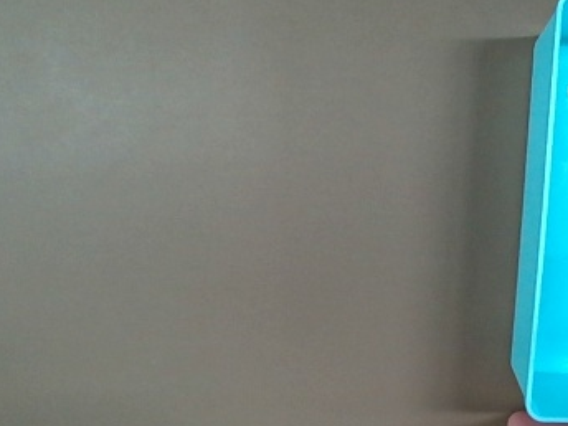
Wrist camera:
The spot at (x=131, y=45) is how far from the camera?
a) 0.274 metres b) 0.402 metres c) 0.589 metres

c)

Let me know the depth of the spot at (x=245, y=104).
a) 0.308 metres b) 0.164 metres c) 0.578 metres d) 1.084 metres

c)

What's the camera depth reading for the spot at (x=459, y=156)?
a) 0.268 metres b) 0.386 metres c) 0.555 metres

c)

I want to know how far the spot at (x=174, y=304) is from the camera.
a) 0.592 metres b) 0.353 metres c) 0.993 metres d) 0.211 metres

a)

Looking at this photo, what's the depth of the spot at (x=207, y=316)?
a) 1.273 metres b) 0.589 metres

b)

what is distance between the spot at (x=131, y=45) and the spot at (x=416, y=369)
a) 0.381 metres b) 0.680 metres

a)

